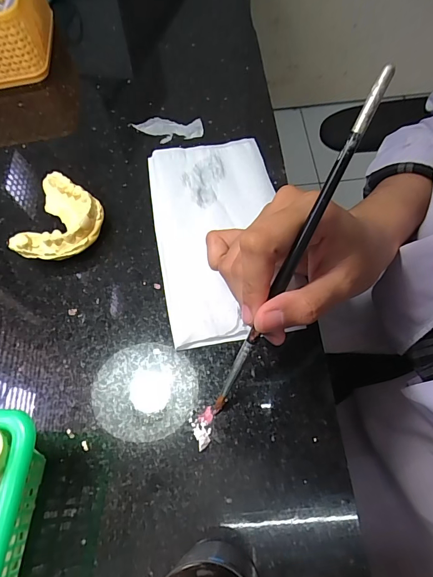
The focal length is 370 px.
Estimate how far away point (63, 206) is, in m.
0.26
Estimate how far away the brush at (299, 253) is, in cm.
18.4
